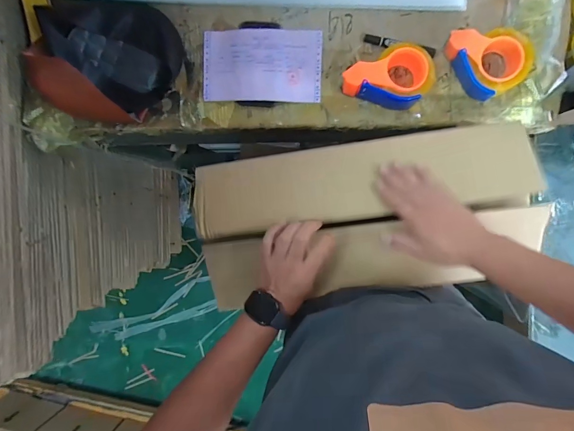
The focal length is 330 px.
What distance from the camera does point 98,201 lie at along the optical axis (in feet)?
3.07

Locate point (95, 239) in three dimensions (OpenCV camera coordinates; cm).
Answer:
(-52.3, 6.6, 92.6)

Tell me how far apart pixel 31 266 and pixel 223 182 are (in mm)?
485

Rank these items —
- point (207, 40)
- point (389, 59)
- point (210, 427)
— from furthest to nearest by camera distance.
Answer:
1. point (207, 40)
2. point (389, 59)
3. point (210, 427)

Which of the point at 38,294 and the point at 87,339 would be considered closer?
the point at 38,294

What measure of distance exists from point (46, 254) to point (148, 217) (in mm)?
453

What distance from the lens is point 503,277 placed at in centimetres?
40.5

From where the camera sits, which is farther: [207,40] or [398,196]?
[207,40]

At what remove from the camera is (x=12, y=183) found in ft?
2.09

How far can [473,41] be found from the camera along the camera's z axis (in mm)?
578

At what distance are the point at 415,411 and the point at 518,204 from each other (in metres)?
0.47

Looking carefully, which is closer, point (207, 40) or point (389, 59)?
point (389, 59)

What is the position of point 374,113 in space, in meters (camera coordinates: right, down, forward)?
(0.177, -0.206, 0.650)

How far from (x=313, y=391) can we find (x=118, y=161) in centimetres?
97.6

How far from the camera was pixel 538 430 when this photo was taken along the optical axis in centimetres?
18.8

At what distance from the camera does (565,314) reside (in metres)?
0.35

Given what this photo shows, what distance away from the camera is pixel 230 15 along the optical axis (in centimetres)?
66.4

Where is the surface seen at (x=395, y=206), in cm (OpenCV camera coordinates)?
(16.7, -1.4, 49.3)

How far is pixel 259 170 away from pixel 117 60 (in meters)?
0.39

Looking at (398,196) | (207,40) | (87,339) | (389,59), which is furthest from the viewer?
(87,339)

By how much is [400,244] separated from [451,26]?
1.570 ft

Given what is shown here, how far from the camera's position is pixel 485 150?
54.2 centimetres

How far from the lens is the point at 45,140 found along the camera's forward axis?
0.65m
